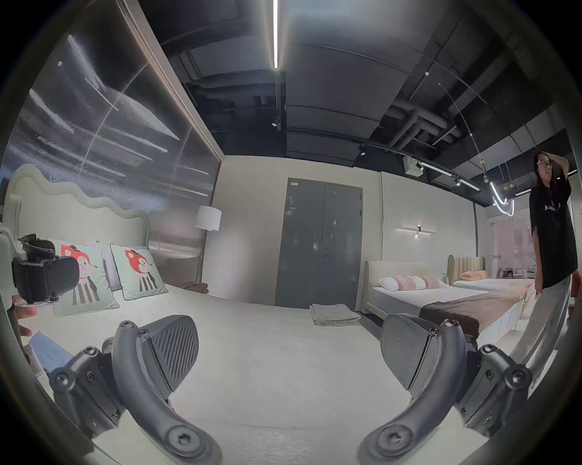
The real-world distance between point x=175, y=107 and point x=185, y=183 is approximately 1.06 metres.
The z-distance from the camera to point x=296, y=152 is 2.96 metres.
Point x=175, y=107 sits 1.42 metres from the camera.
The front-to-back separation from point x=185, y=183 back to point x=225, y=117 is 1.06 metres.
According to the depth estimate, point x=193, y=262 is 2.44 metres from the camera.
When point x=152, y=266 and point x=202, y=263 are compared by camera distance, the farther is point x=202, y=263.
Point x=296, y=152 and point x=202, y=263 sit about 2.66 metres from each other.
